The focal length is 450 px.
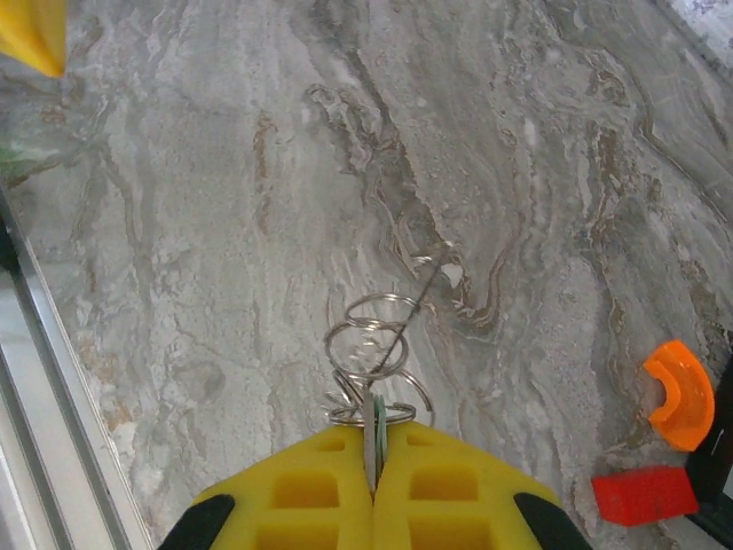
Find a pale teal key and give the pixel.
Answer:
[378,421]

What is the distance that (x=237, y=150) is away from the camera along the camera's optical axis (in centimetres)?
39.6

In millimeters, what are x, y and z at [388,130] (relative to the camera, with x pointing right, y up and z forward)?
(20, 138, 425)

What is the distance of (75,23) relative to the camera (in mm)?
415

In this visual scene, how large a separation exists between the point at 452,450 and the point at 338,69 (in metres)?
0.434

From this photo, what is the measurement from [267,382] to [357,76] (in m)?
0.303

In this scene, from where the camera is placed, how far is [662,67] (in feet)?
1.651

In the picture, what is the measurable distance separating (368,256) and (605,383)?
0.226 metres

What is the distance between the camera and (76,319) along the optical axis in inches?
13.08

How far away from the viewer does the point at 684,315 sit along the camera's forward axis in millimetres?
403

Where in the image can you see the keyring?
(372,344)

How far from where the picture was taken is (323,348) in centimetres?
35.1

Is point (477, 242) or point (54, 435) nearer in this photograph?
point (54, 435)

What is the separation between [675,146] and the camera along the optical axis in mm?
467

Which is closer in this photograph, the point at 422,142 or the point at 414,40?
the point at 422,142

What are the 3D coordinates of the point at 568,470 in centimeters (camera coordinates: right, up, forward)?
(15.6, -15.2, 34.5)

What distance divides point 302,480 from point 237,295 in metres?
0.299

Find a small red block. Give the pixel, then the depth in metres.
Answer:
(644, 495), 0.319 metres

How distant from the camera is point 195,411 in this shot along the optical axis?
0.323 m

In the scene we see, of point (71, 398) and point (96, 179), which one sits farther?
point (96, 179)
